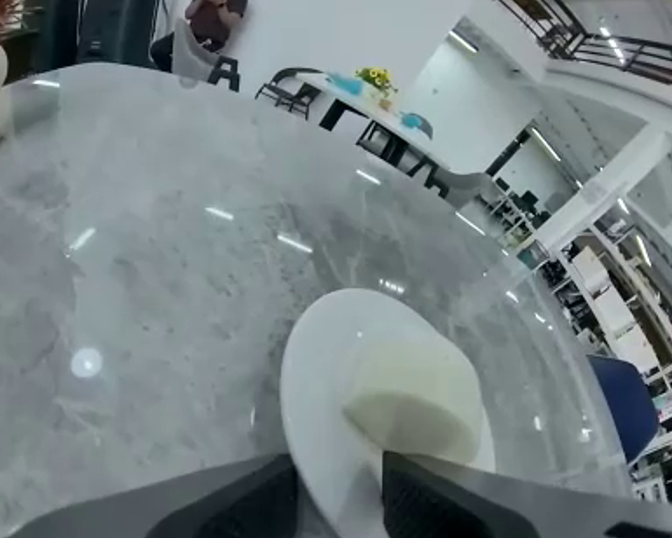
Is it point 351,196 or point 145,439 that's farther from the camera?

Point 351,196.

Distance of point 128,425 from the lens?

0.072 m.

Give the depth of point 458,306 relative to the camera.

0.249 m.

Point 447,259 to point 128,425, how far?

0.333 m.

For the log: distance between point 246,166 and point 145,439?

0.234 m.

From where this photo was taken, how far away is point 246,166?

0.243 m.

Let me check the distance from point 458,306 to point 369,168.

0.268 m.

